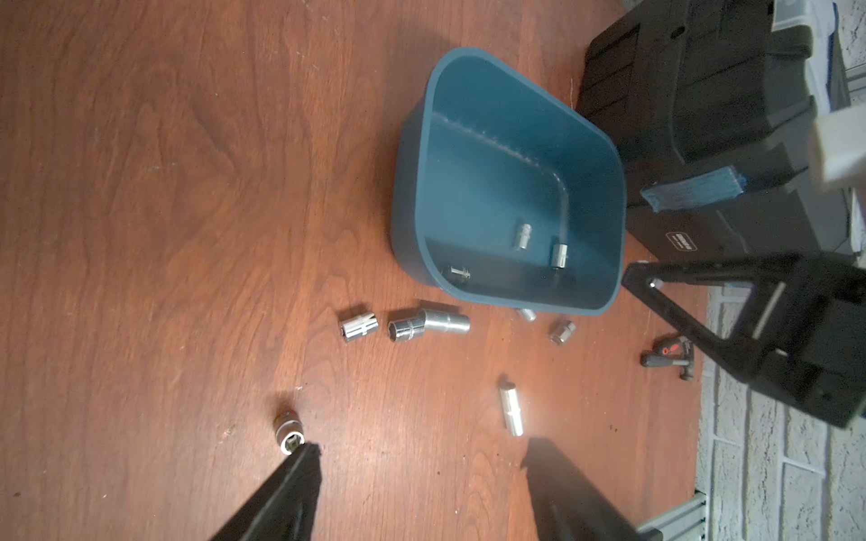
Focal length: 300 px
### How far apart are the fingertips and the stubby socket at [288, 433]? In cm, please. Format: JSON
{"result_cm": 13.1}

